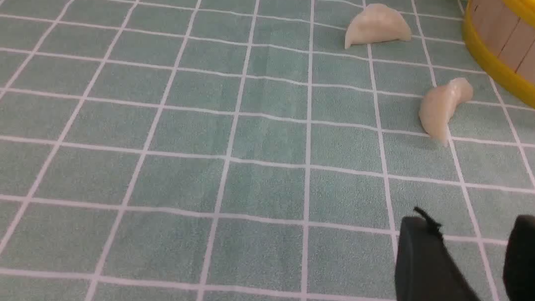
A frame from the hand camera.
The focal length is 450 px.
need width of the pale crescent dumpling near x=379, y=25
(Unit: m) 0.031 metres
